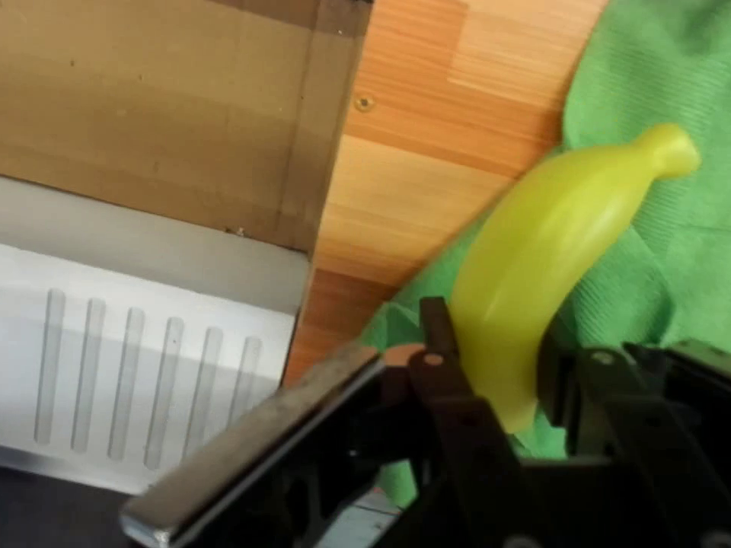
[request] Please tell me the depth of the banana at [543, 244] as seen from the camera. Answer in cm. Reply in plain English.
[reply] The banana at [543, 244] has a depth from the camera of 13.9 cm.
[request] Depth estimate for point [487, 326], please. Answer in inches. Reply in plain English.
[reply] The z-distance from the camera to point [487, 326] is 5.8 in.
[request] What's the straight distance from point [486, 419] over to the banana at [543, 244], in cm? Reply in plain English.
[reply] Straight-line distance, point [486, 419] to the banana at [543, 244]: 5.8 cm.
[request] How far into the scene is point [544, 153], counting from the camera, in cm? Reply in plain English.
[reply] Point [544, 153] is at a depth of 22.1 cm.
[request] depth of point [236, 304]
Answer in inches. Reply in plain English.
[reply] The distance between the lens and point [236, 304] is 10.2 in.
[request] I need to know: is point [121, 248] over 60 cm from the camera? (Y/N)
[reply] N
